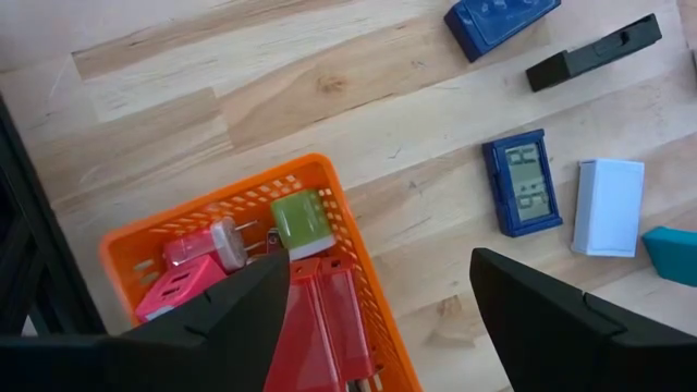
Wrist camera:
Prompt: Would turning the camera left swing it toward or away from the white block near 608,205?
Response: away from

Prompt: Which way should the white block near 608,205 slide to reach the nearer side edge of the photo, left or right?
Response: right

